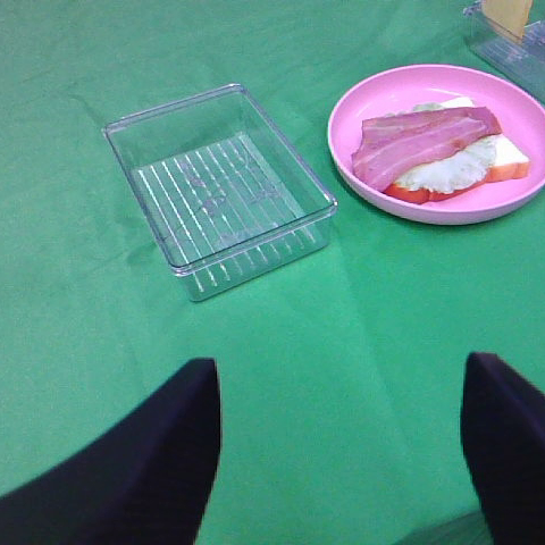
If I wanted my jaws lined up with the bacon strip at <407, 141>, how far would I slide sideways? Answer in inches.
I'd say 2.6 in to the right.
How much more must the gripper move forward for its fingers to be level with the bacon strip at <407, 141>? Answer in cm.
It's 39.5 cm.
